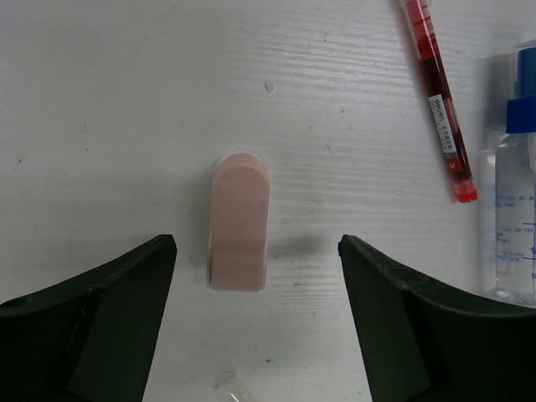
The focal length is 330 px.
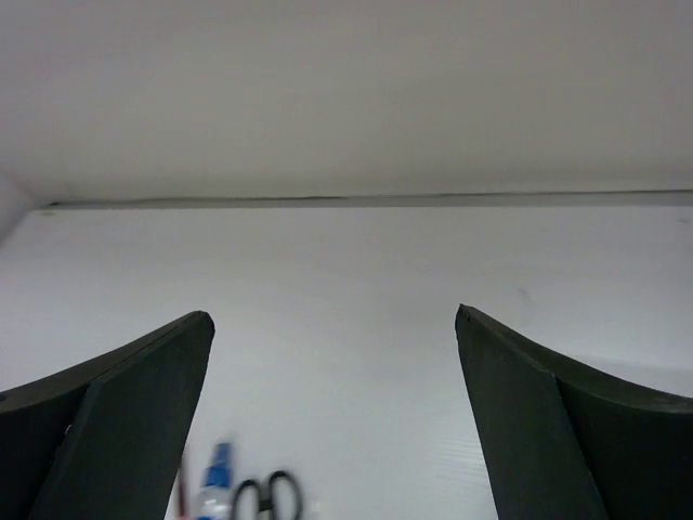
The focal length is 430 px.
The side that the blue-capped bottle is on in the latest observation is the left.
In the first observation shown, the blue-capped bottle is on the right.
